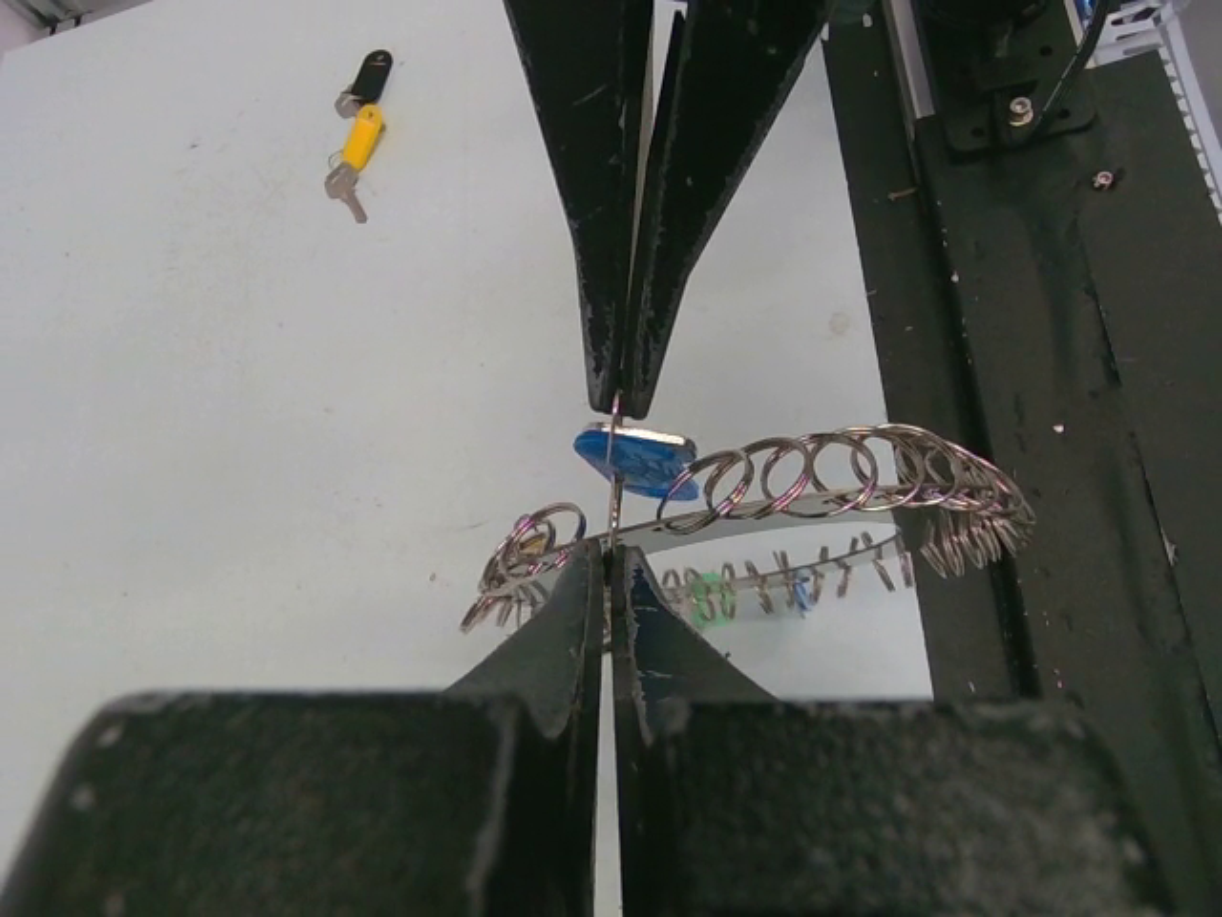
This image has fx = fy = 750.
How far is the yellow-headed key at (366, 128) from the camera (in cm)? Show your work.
Real span ~ 4.5 cm
Edge pixels: (351, 164), (377, 105)
Span in pixels = sqrt((377 - 351)**2 + (164 - 105)**2) = 64 px
Distance = focal length * real span / span in pixels = 750 * 4.5 / 64 = 52.7 cm
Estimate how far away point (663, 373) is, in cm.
41.0
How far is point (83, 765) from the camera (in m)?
0.033
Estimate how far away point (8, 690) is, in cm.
47.3
